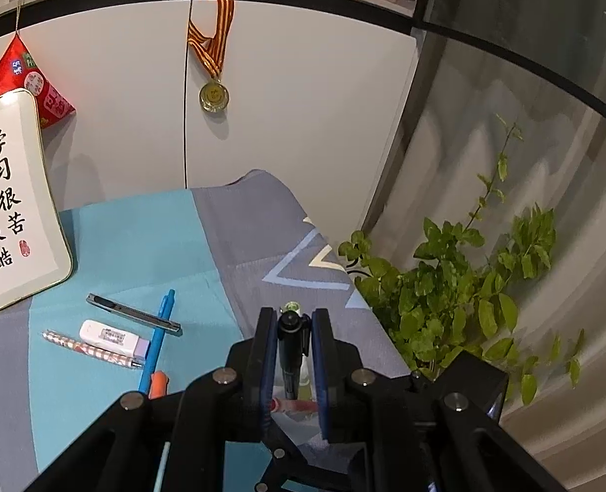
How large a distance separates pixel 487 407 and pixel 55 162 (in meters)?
0.734

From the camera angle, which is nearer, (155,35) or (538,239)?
(155,35)

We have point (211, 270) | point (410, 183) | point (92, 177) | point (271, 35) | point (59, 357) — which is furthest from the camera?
point (410, 183)

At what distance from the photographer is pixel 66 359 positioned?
22.5 centimetres

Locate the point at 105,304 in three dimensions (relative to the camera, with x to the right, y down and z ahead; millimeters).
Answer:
(-215, 65, 276)

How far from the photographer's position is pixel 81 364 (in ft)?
0.749

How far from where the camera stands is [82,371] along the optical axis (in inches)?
8.80

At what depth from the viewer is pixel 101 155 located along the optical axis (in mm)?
505

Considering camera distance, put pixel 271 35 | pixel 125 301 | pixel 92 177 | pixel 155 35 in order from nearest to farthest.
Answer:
1. pixel 125 301
2. pixel 155 35
3. pixel 271 35
4. pixel 92 177

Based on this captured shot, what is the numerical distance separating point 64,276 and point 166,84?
392 mm

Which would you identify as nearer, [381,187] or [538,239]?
[538,239]

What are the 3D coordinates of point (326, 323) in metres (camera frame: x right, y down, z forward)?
(0.009, 0.029, 0.110)

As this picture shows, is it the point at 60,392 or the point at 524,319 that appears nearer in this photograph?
the point at 60,392

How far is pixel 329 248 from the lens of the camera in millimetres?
421

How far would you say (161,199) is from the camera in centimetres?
43.4

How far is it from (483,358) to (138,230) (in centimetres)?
67.1

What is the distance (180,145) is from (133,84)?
0.169 meters

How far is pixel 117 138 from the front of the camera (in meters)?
0.499

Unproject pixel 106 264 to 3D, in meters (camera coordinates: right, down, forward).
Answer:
(-0.245, 0.024, 0.322)

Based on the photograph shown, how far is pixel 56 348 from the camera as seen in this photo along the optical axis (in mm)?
228

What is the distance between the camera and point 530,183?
1.602 feet

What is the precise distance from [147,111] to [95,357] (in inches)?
18.12

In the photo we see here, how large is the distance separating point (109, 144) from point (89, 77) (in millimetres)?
150
